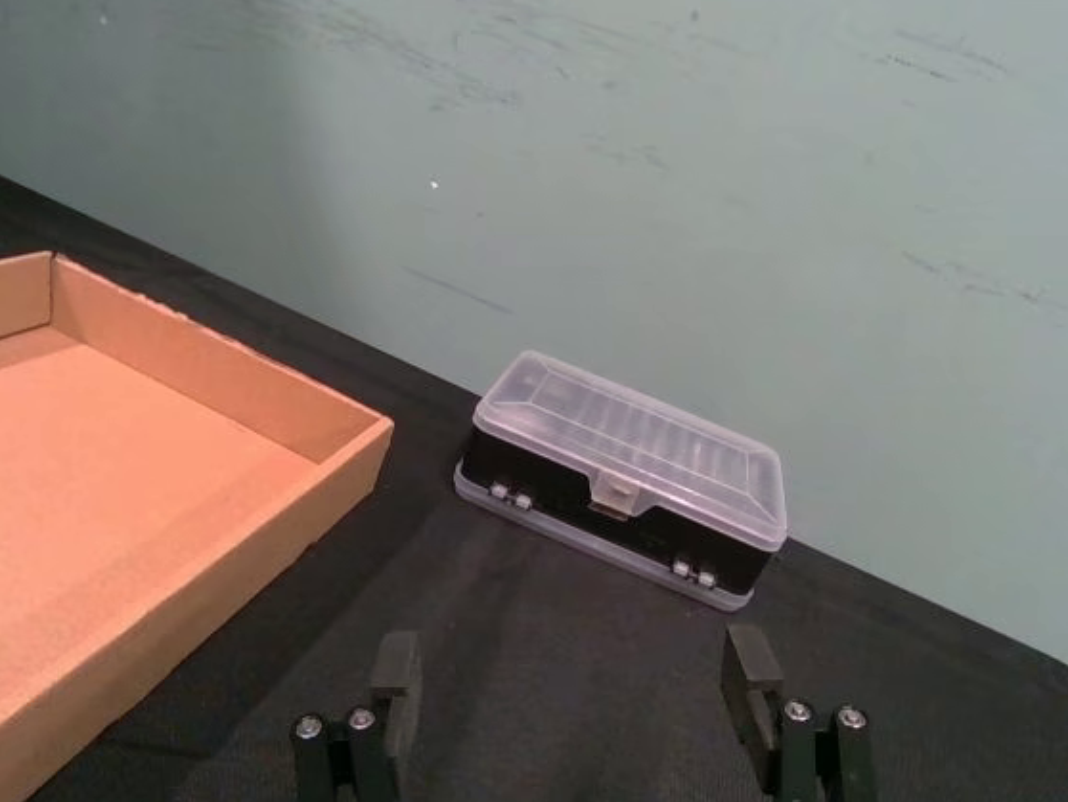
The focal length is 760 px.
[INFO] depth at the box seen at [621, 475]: 14 inches
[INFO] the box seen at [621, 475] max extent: 6 inches
